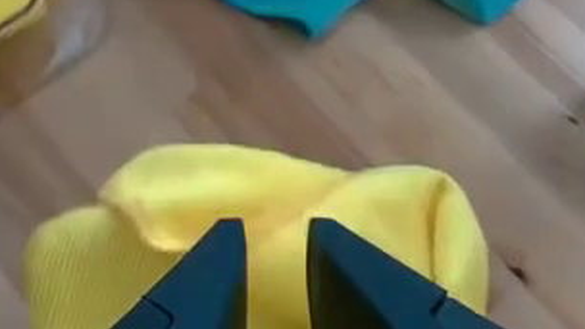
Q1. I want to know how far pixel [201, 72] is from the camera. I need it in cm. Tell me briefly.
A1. Somewhere near 31.3 centimetres.

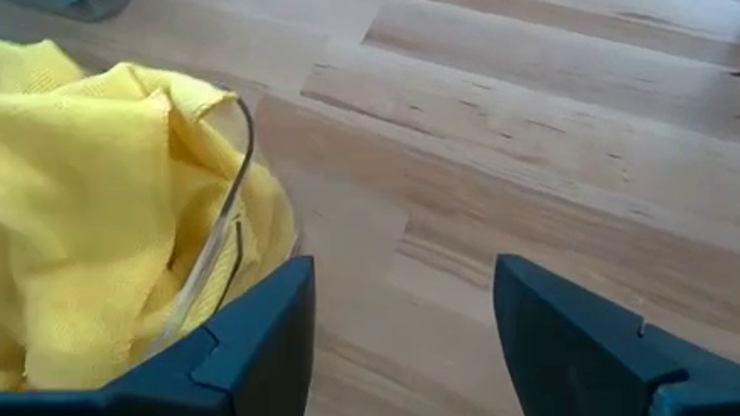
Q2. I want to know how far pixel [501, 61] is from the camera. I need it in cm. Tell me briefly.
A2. Somewhere near 32.3 centimetres.

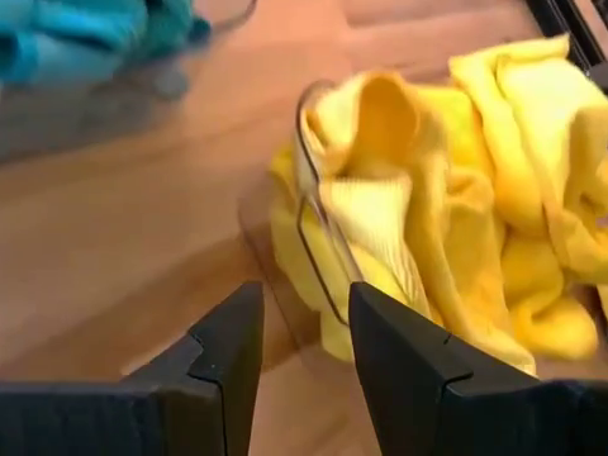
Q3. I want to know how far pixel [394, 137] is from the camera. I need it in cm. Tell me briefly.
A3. Somewhere near 17.4 centimetres.

